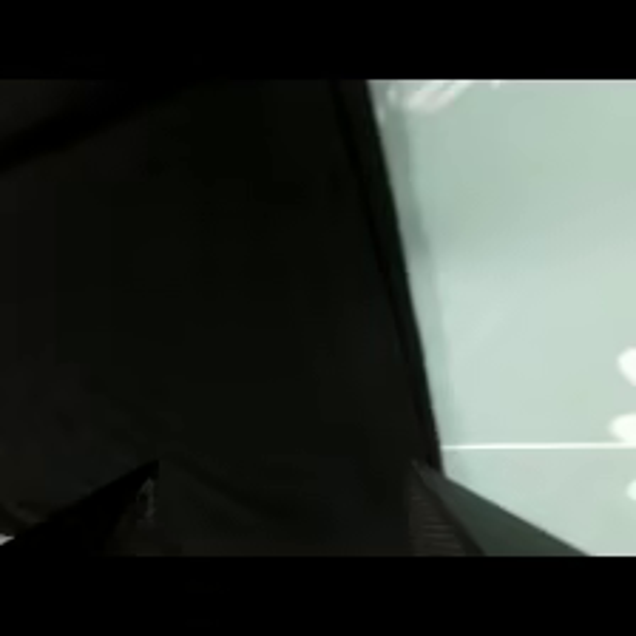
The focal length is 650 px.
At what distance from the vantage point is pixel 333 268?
22.9 cm

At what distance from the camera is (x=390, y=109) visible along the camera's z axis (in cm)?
19.7

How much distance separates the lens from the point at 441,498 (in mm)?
166

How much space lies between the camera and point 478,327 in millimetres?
211

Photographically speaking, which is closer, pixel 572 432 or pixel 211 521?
pixel 572 432

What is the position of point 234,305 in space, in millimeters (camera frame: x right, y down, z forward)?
(-17, -19, 260)

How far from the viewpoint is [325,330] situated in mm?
242

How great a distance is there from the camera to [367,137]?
0.204m

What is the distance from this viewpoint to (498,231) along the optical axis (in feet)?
0.644

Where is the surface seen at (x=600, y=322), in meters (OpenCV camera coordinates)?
(0.095, -0.009, 0.191)

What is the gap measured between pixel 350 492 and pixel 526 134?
151 millimetres

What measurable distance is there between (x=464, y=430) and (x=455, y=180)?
86 millimetres

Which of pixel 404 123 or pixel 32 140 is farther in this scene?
pixel 32 140

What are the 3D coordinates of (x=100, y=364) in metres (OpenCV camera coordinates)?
(-0.086, 0.006, 0.318)

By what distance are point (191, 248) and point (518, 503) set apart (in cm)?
15.5

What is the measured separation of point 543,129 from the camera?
0.590ft

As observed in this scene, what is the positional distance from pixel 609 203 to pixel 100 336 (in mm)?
221

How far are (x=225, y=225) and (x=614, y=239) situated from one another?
132 mm

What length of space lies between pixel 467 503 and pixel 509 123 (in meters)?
0.106

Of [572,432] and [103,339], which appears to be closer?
[572,432]

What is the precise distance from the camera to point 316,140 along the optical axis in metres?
0.213
